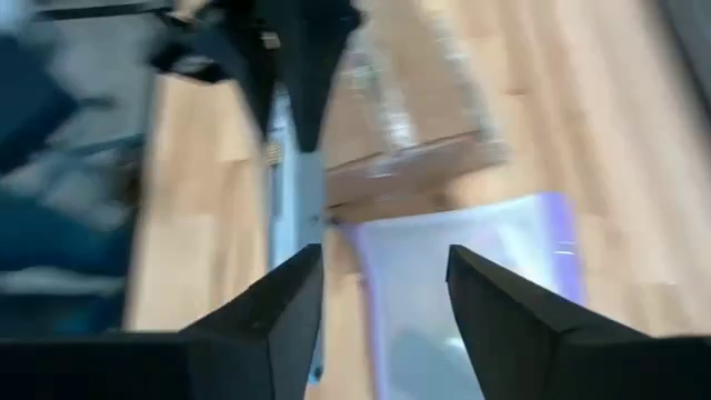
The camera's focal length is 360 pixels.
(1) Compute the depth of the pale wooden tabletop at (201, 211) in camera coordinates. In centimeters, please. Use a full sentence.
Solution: Along the camera's viewing axis, the pale wooden tabletop at (201, 211) is 46.0 cm out.
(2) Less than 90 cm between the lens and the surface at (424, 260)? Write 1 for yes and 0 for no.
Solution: 1
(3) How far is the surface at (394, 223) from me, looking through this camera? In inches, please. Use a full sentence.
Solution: The distance between the lens and the surface at (394, 223) is 17.1 in.
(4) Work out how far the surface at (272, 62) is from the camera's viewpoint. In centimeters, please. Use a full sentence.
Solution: Looking through the camera, the surface at (272, 62) is about 19.3 cm away.
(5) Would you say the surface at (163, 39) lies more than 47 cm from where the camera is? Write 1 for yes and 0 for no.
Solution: 0
